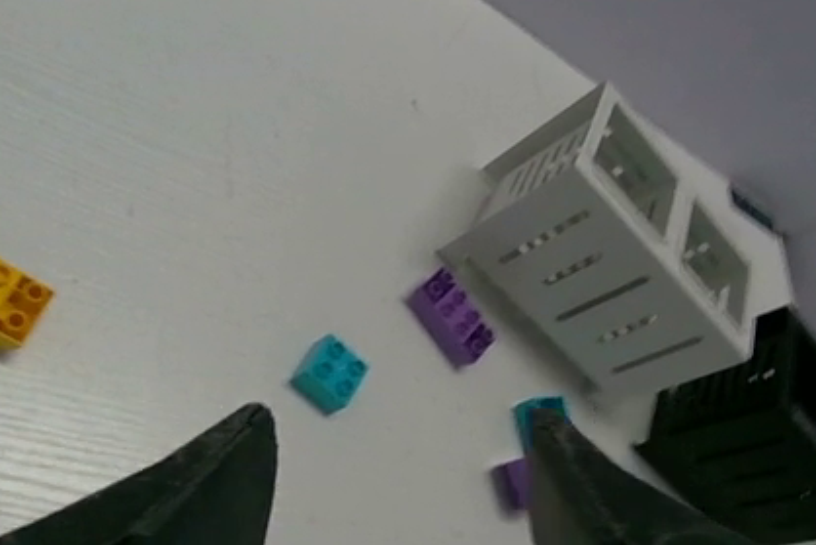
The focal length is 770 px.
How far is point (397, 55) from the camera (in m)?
0.596
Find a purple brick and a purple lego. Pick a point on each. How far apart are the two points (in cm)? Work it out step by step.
Purple brick: pixel (510, 475), depth ≈ 50.0 cm
Purple lego: pixel (442, 301), depth ≈ 51.0 cm
Difference in the image plane ≈ 12.2 cm
Depth difference = 51.0 - 50.0 = 1.0 cm
Total distance = sqrt(difference in the image plane^2 + depth difference^2) = sqrt(12.2^2 + 1.0^2) = 12.2 cm
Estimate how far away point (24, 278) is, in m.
0.344
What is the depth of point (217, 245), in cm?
43.6
